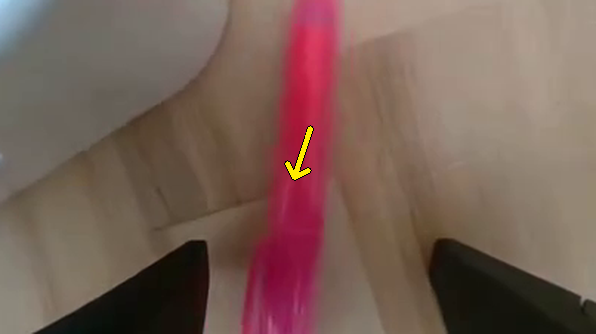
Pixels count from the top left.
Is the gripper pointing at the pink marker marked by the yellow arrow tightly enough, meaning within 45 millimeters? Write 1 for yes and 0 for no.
1
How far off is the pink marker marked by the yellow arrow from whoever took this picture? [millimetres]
Around 103 millimeters.
